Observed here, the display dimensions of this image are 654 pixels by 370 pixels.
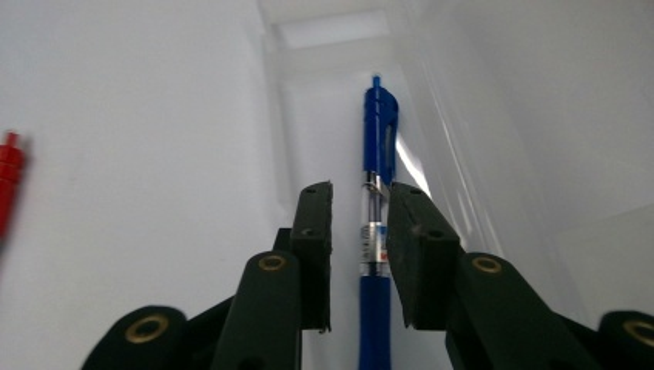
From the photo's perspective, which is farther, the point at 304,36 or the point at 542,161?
the point at 304,36

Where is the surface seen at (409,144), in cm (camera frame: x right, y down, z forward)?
(3.9, -1.9, 15.6)

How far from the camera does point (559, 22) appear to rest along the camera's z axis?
0.179 meters

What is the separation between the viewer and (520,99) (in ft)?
0.529

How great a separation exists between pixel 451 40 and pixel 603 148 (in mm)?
88

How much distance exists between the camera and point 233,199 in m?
0.150

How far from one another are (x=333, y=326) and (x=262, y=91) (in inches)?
4.58

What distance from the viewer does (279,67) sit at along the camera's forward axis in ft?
0.581

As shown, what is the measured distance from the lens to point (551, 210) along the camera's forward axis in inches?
5.51

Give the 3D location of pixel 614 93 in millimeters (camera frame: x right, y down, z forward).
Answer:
(139, -44, 160)

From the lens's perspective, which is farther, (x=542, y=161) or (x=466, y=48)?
(x=466, y=48)

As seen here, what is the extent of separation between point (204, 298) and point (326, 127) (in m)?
0.092

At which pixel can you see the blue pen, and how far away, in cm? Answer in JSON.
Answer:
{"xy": [378, 232], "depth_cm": 13.1}

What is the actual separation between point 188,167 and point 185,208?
0.021 metres

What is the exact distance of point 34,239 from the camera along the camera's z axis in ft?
0.484

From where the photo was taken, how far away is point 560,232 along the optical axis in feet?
0.448

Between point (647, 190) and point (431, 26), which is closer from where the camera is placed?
point (647, 190)

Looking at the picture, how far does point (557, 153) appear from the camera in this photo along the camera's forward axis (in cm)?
14.9
